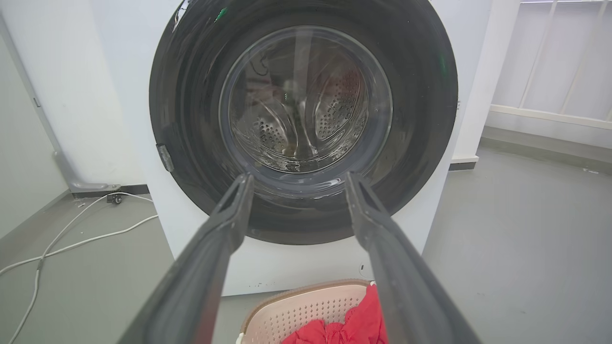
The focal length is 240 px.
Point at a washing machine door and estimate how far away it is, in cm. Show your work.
Position in the image: (191, 120)
Edges: (151, 122), (453, 122)
Span in pixels = 453 - 151 = 302 px
Real span ~ 48.9 cm
Distance from the camera = focal length * real span / span in pixels = 240 * 48.9 / 302 = 38.9 cm
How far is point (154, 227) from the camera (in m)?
0.898
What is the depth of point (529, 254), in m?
0.732
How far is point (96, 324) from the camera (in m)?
0.570
